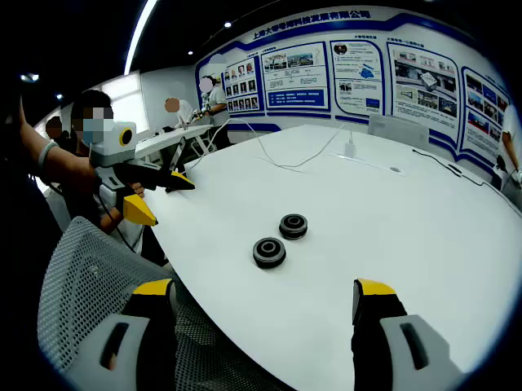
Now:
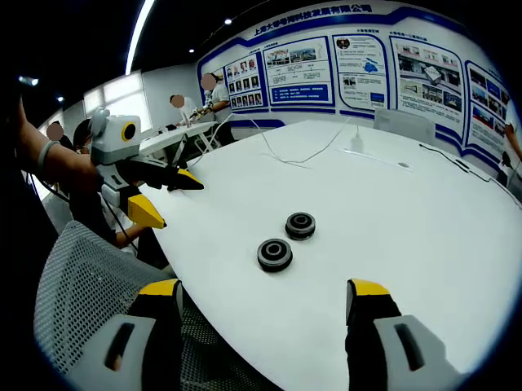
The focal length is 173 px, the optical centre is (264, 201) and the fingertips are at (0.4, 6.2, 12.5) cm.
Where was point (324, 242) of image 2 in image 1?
[317, 241]
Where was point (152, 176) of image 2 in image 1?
[146, 178]
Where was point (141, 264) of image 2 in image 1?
[142, 260]
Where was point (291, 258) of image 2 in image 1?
[285, 255]
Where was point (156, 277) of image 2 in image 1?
[156, 273]
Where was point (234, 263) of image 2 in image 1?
[230, 260]
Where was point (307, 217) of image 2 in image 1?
[299, 218]
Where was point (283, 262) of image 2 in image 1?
[277, 259]
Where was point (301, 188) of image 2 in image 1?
[295, 191]
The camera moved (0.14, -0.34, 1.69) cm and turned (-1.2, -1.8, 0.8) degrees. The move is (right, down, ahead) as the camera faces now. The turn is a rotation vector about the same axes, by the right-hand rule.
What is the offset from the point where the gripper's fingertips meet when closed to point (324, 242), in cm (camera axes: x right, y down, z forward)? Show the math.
Match in image 1: (317, 241)
Lens distortion: small
Corrected for the turn = (317, 241) rotated by (1.2, 1.8, -0.8) degrees = (323, 237)
Disparity in y = 237 - 242 = -5 px, too small to triangulate
Estimated depth ≈ 22.9 cm
Right of the camera ≈ 8.5 cm
Down from the camera ≈ 5.8 cm
Offset = (right, down, depth) - fingertips = (8.5, 5.8, 22.9) - (0.4, 6.2, 12.5) = (8.1, -0.4, 10.4) cm
Between the fingers? no
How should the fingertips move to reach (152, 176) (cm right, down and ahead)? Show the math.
Match in image 1: (146, 178)
Lens distortion: too large to triangulate
Estimated depth ≈ 20.4 cm
Right of the camera ≈ -15.8 cm
Down from the camera ≈ -3.5 cm
Offset = (right, down, depth) - fingertips = (-15.8, -3.5, 20.4) - (0.4, 6.2, 12.5) = (-16.2, -9.7, 7.9) cm
Between the fingers? no
